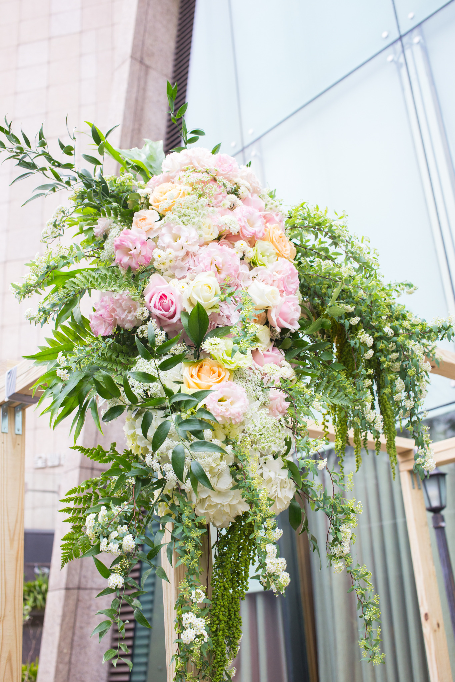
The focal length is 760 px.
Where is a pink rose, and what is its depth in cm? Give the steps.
Pixel: (164, 303)
Endpoints: (153, 274), (174, 331)
Apparent size = √((174 − 153)² + (331 − 274)²) = 61 px
Real size ≈ 8.0 cm
Distance = focal length × real size ÷ apparent size = 760 × 8.0 ÷ 61 = 99.7 cm
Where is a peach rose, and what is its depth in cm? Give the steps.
Pixel: (204, 374)
Endpoints: (183, 376), (231, 373)
Apparent size = √((231 − 183)² + (376 − 373)²) = 48 px
Real size ≈ 6.2 cm
Distance = focal length × real size ÷ apparent size = 760 × 6.2 ÷ 48 = 98.2 cm
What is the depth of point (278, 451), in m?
0.989
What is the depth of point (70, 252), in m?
1.101
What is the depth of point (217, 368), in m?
0.989
